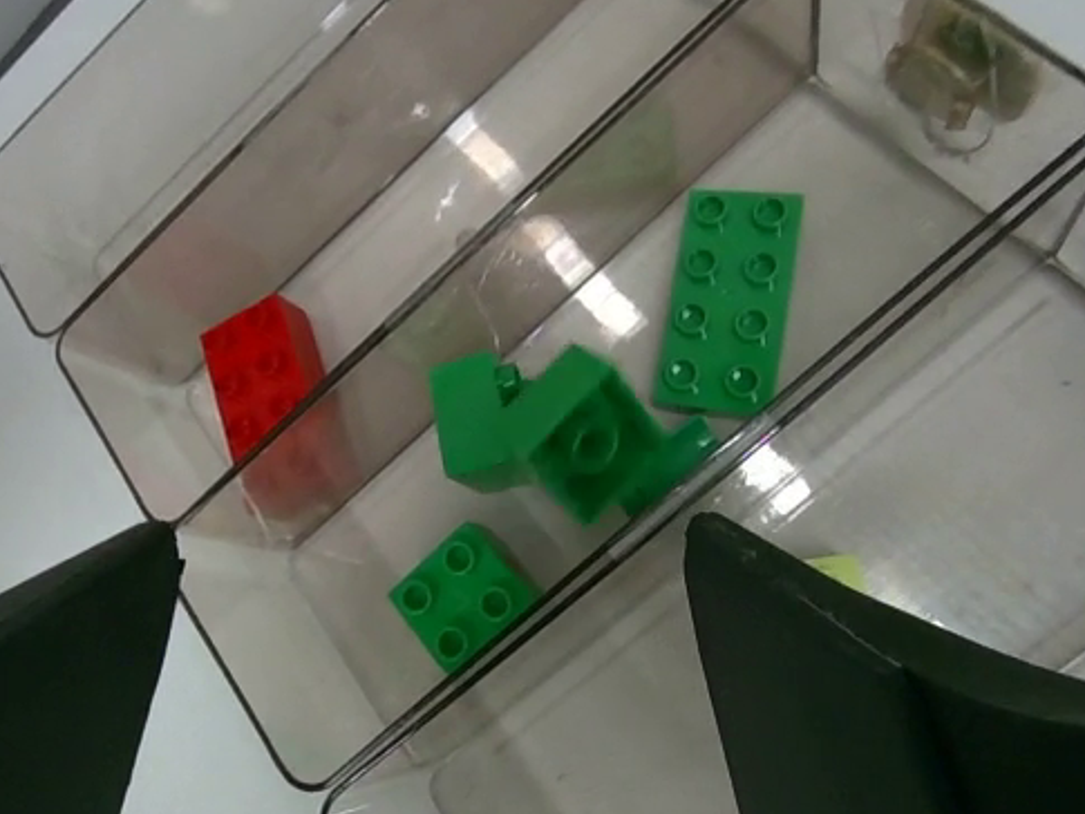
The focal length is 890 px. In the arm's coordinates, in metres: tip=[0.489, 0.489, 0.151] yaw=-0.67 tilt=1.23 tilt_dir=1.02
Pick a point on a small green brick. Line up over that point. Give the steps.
Small green brick: pixel (464, 595)
Going straight down, the gripper lands at: (573, 610)
Error right in the picture ≈ -0.025 m
Error up in the picture ≈ 0.004 m
Picture right, in the arm's axes = (cos(yaw), sin(yaw)) = (cos(-0.67), sin(-0.67)) = (0.784, -0.621)
Picture up, in the arm's axes = (-sin(yaw), cos(yaw)) = (0.621, 0.784)
Move = error right × picture right + error up × picture up = -0.025 × (0.784, -0.621) + 0.004 × (0.621, 0.784) = (-0.017, 0.019) m
Goal = tip + move = (0.489, 0.489) + (-0.017, 0.019) = (0.472, 0.508) m
Length of the move = √((-0.017)² + 0.019²) = 0.025 m
Lined up to begin with (within 0.02 m)? 0.025 ≥ 0.02, so no
